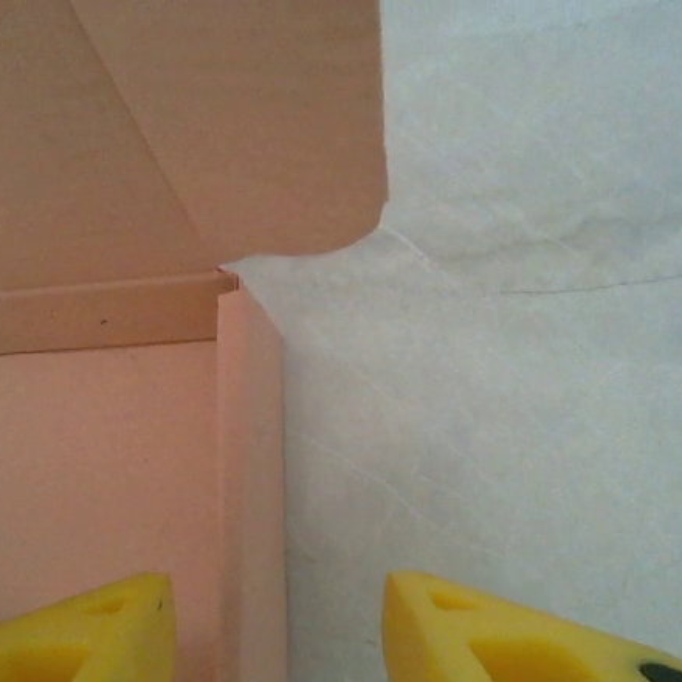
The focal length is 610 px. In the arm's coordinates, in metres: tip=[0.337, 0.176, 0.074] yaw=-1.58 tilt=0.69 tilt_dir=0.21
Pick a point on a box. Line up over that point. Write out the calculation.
Box: at (11, 450)
Going straight down, the gripper lands at: (322, 565)
Gap right in the image ≈ -0.090 m
Gap up in the image ≈ 0.031 m
Image right, in the arm's axes = (cos(yaw), sin(yaw)) = (cos(-1.58), sin(-1.58)) = (-0.009, -1.000)
Image up, in the arm's axes = (-sin(yaw), cos(yaw)) = (1.000, -0.009)
Move = gap right × image right + gap up × image up = -0.090 × (-0.009, -1.000) + 0.031 × (1.000, -0.009) = (0.032, 0.090) m
New position = tip + move = (0.337, 0.176) + (0.032, 0.090) = (0.369, 0.266) m
Distance to move = √(0.032² + 0.090²) = 0.096 m
Lined up already (within 0.02 m)? 0.096 ≥ 0.02, so no
